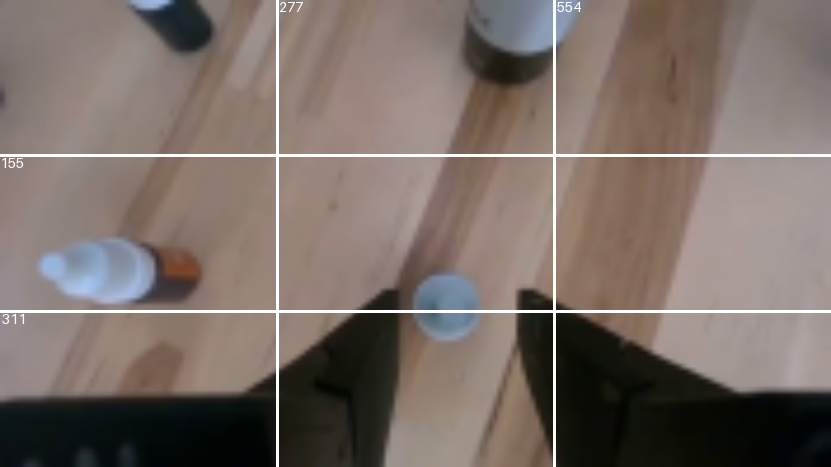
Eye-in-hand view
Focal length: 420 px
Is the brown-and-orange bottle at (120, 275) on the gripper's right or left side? The side of the gripper that the brown-and-orange bottle at (120, 275) is on is the left.
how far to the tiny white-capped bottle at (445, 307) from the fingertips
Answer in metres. From the fingertips, the distance to the tiny white-capped bottle at (445, 307) comes to 0.008 meters.
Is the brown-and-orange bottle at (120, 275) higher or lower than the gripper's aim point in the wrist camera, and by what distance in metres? For the arm to point straight at the brown-and-orange bottle at (120, 275), its up/down shift in the gripper's own frame is 0.006 meters up.
